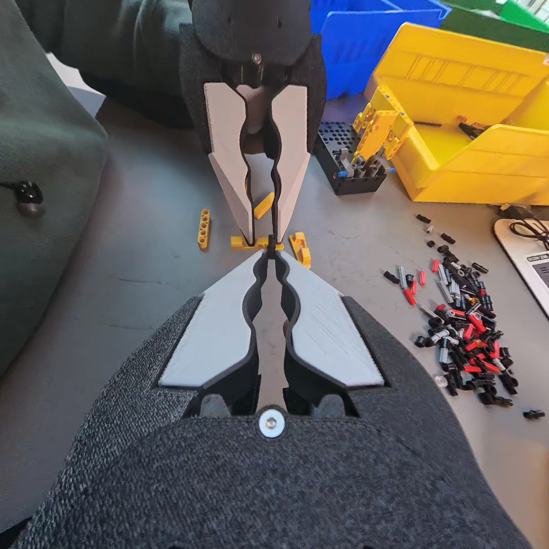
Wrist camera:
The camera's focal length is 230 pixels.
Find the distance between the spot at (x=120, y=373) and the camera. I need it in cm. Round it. The spot at (x=120, y=373) sits about 7 centimeters away.
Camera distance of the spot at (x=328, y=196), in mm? It's about 271 millimeters away.
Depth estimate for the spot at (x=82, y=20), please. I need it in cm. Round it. The depth is 22 centimeters.
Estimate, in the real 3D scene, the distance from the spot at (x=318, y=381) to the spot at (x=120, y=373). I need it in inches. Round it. Just about 2 inches.
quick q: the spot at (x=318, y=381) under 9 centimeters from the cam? Yes.
